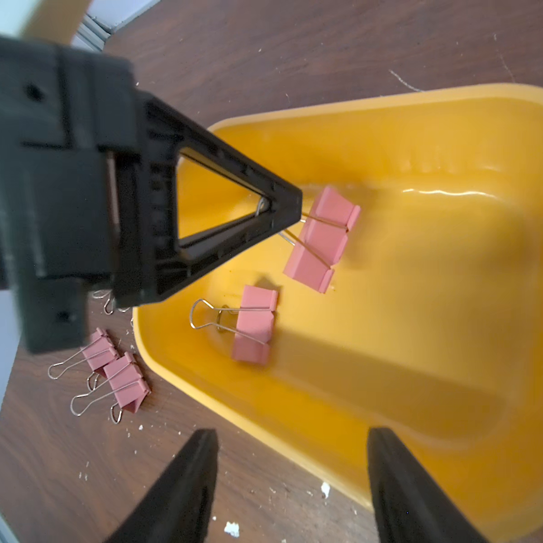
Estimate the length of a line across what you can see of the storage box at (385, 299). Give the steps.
True size: about 16.6 cm
Edge pixels: (336, 488), (440, 90)
Size in the image = sqrt((440 - 336)^2 + (488 - 90)^2) = 411 px
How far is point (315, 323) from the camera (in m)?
0.214
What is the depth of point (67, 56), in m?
0.071
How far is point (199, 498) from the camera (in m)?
0.082
